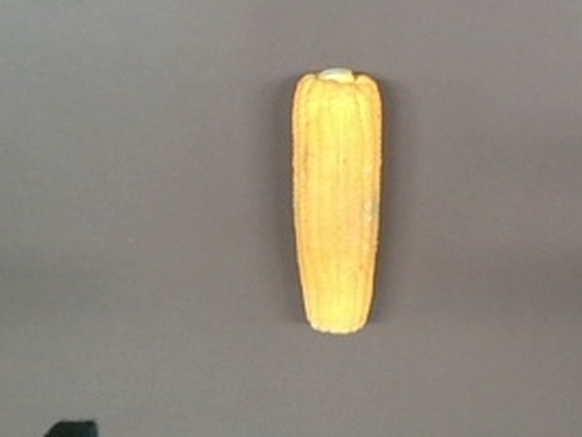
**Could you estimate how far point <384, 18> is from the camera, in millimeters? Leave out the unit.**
480

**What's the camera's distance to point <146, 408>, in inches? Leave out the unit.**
22.1

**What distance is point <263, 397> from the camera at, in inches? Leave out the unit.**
21.8

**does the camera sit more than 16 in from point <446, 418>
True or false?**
true

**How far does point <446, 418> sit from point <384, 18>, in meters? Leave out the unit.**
0.263

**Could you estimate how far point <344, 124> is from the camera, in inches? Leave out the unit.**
17.9

